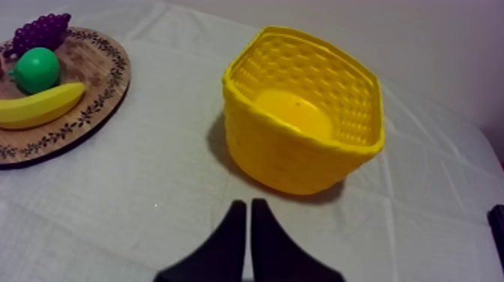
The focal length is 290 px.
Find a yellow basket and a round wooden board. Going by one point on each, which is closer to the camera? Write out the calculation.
Yellow basket: at (303, 108), depth ≈ 44.7 cm
Round wooden board: at (93, 58), depth ≈ 37.9 cm
Comparison: 37.9 < 44.7
Answer: round wooden board
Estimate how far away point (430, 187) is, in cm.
42.3
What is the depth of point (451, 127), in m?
0.595
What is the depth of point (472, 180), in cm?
48.0
